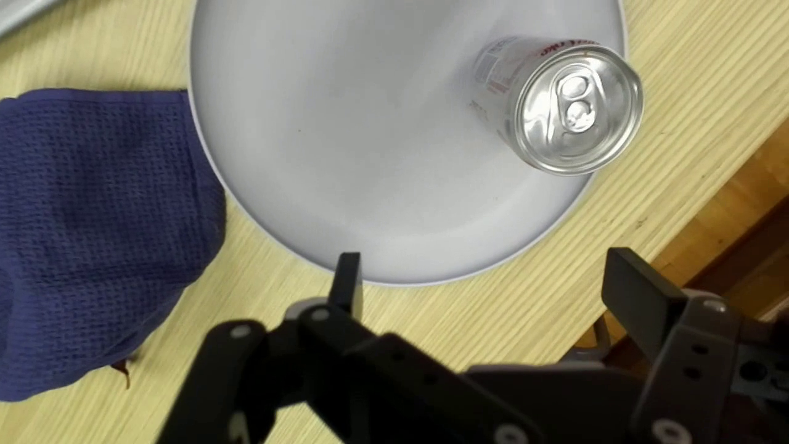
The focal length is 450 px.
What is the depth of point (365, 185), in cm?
31.2
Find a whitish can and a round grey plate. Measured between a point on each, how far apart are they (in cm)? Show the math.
Whitish can: pixel (557, 93), depth ≈ 18.5 cm
Round grey plate: pixel (362, 165), depth ≈ 30.6 cm
Offset across the image ≈ 9.1 cm
Depth offset = 30.6 - 18.5 = 12.1 cm
Total distance = √(offset across the image² + depth offset²) = √(9.1² + 12.1²) = 15.1 cm
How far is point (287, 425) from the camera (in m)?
0.399
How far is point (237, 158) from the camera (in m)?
0.299
